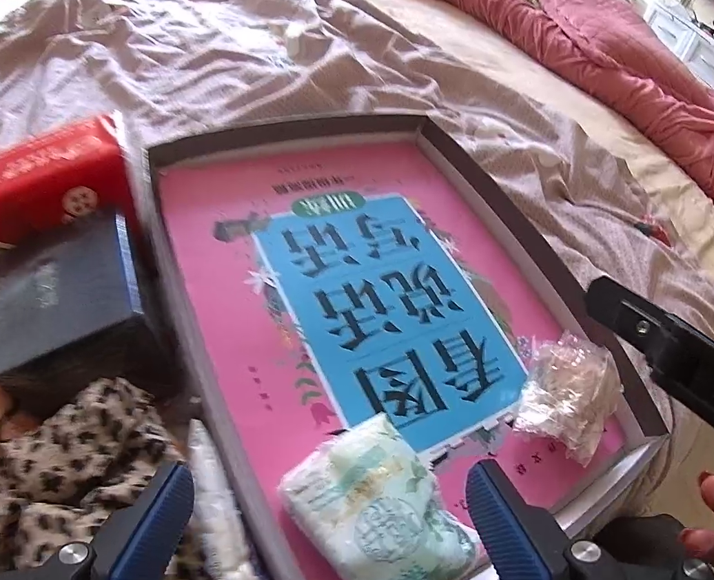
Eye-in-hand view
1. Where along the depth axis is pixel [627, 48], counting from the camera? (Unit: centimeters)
60.9
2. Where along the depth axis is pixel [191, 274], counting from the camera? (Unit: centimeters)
22.4
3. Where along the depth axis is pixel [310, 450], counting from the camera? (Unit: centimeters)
18.0
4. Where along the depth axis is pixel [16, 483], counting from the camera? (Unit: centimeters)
10.3
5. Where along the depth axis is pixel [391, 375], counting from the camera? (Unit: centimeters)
21.3
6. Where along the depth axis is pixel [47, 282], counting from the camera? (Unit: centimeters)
14.7
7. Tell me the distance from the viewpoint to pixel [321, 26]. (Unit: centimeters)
47.1
